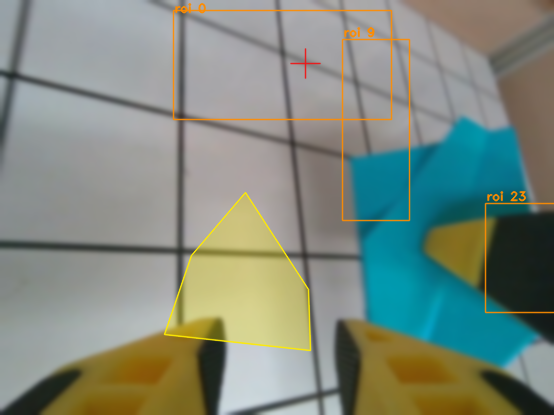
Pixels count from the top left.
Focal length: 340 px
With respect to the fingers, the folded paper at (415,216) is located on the right.
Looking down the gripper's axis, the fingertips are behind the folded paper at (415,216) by 108 mm.
